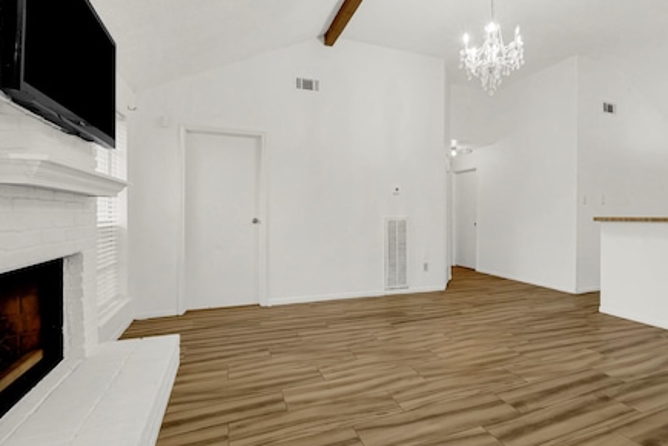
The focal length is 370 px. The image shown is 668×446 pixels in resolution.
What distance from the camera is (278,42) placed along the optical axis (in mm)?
4411

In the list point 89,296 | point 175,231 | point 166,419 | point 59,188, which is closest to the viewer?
point 59,188

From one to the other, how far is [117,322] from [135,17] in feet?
8.50

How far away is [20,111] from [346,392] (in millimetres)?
2208

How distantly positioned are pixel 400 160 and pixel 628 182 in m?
3.85

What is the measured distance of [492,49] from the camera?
3416mm

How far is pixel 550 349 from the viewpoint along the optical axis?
9.57ft

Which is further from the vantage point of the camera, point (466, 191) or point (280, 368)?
point (466, 191)

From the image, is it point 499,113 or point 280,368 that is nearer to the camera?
point 280,368

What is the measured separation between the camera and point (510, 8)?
13.2 ft

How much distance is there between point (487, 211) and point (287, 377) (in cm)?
547

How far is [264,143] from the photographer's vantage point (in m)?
4.57

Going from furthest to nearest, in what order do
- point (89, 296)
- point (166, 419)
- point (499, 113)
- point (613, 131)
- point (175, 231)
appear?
point (499, 113), point (613, 131), point (175, 231), point (89, 296), point (166, 419)

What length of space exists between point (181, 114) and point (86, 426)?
3.40m

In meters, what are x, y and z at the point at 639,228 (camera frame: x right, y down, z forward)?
(3.33, 0.05, 3.66)

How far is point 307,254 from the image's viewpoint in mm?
4778

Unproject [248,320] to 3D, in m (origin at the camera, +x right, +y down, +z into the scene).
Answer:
(-0.88, 1.03, 4.06)

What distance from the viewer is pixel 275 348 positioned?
3209 millimetres

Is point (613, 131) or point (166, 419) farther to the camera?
point (613, 131)

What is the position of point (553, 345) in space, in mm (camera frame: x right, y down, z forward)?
(1911, 1048, 3018)

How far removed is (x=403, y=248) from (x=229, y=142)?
2.68m

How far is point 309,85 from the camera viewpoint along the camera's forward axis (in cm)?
475

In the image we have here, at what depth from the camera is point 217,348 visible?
325cm
